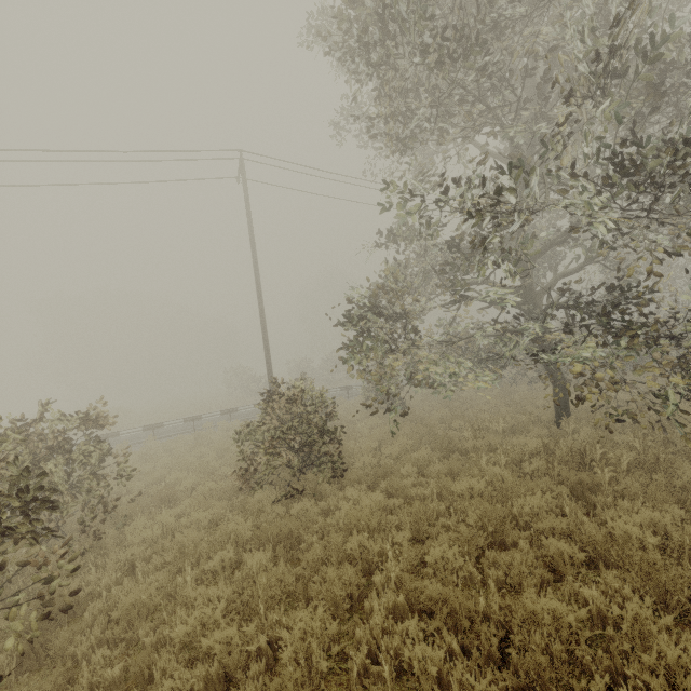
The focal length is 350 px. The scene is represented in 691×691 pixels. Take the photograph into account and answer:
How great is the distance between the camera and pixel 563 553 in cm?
488

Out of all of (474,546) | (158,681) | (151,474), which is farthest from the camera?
(151,474)

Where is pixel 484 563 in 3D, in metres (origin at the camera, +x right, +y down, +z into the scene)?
(2.03, 3.18, 5.05)

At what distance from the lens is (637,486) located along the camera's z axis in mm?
5934

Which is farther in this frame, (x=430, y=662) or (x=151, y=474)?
(x=151, y=474)

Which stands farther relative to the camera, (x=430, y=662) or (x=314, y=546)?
(x=314, y=546)

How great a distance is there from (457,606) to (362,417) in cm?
1246

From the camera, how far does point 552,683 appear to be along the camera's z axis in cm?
309

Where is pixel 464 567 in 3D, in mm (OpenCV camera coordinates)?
(1683, 3131, 4875)

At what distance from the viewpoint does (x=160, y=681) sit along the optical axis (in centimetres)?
381

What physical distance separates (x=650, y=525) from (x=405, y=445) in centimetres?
591

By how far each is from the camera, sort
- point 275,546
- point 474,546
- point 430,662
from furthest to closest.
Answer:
point 275,546 → point 474,546 → point 430,662

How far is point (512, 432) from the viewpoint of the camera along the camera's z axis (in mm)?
10984

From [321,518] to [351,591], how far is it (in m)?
2.12

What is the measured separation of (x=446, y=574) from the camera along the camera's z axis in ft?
16.0

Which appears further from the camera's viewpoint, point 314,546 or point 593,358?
point 593,358

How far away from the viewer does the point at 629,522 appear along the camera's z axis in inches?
201

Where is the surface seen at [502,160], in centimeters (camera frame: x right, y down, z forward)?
(507, -598, 1116)

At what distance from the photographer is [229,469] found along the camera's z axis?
10898mm

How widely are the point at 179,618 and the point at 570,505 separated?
6.23 metres

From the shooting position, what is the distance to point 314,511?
23.1 feet
